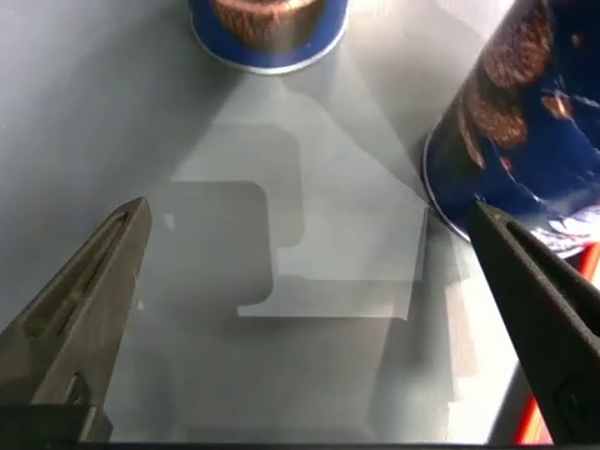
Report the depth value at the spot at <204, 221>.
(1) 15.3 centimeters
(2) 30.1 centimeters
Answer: 1
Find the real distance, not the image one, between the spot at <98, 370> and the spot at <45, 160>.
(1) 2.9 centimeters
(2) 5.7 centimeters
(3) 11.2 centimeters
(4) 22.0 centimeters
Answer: 3
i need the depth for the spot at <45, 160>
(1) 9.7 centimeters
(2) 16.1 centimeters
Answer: 2
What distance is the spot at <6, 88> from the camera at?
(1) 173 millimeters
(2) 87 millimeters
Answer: 1
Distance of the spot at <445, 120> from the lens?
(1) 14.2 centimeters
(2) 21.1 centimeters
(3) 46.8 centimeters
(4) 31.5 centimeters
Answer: 1
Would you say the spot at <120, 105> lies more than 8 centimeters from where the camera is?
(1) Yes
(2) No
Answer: 1
